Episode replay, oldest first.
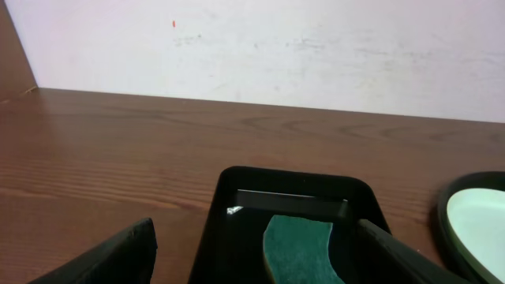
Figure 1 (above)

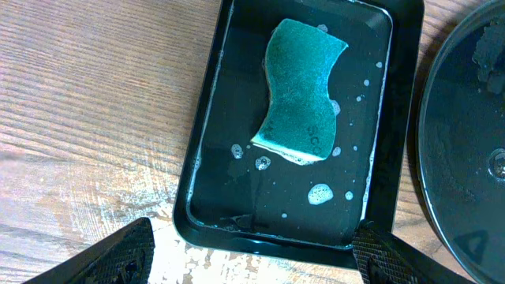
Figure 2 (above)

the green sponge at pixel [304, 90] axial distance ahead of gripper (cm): 15
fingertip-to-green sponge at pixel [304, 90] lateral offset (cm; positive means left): -4
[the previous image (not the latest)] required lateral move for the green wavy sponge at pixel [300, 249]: right
